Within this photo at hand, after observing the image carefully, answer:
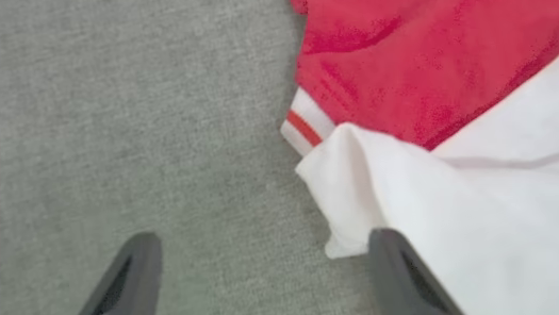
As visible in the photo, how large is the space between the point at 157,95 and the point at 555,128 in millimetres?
139

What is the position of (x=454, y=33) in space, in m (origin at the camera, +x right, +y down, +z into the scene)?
(0.060, -0.043, 0.181)

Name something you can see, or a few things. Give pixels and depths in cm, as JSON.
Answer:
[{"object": "white sleeve", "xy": [529, 245], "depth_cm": 16.8}]

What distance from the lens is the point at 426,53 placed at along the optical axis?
0.180 meters

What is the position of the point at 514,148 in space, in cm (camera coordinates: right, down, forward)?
(7.8, -0.3, 17.4)

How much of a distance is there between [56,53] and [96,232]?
6.9 cm

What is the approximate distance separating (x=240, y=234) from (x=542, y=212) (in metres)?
0.101

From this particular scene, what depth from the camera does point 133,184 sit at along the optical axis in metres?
0.188

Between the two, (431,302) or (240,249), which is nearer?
(431,302)

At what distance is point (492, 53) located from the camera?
18.2cm

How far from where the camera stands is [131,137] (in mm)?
191

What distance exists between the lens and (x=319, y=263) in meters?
0.179

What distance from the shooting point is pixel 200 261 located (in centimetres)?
18.2

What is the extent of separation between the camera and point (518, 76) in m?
0.183

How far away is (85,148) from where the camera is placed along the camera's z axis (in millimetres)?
191

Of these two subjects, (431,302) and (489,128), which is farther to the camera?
(489,128)

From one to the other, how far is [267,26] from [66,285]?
119 millimetres
